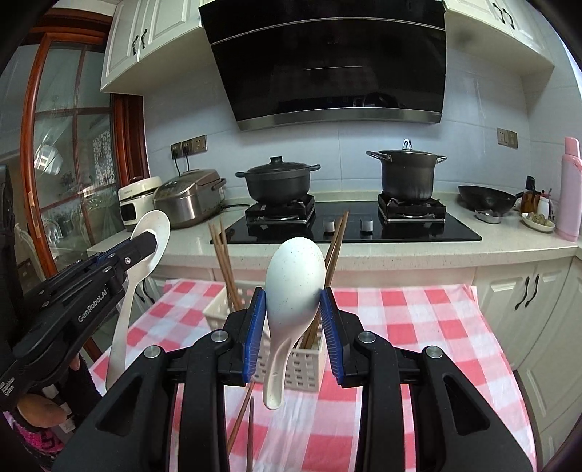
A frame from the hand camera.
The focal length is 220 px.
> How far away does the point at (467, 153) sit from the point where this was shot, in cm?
79.0 cm from the camera.
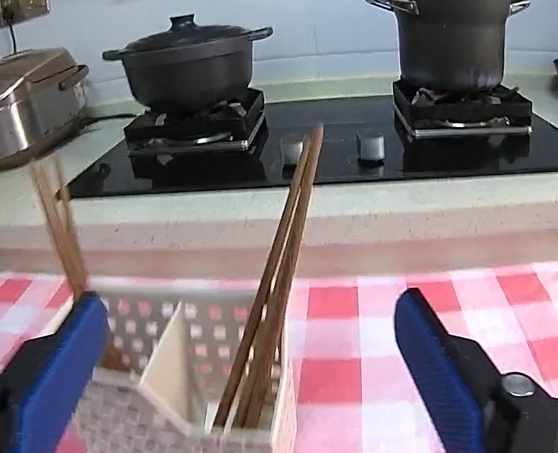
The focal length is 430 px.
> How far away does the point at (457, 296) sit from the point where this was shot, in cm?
45.2 cm from the camera.
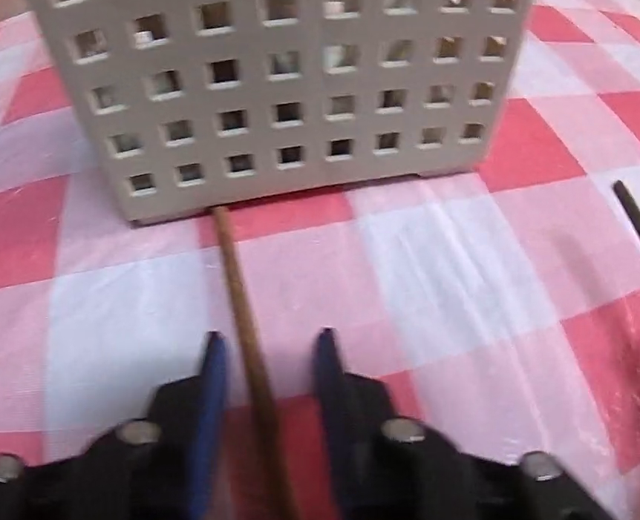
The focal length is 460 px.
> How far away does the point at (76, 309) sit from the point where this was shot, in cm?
14.0 cm from the camera.
